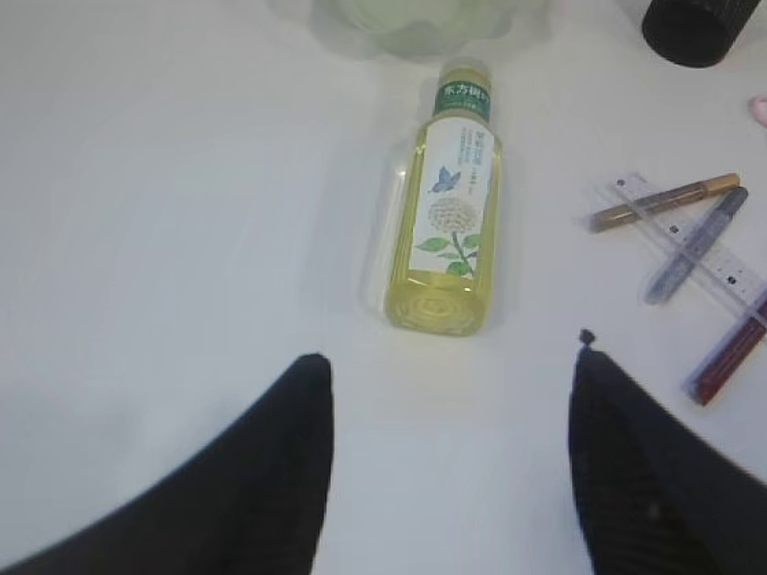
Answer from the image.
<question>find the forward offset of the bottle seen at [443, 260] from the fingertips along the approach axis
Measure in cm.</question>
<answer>24.3 cm</answer>
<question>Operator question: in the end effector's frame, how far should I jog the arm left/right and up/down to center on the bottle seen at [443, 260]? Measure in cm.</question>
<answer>0.2 cm left, 8.2 cm down</answer>
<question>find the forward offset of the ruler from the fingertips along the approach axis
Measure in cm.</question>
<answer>31.5 cm</answer>
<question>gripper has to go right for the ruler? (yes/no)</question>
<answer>yes</answer>
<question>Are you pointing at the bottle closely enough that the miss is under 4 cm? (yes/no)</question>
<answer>no</answer>
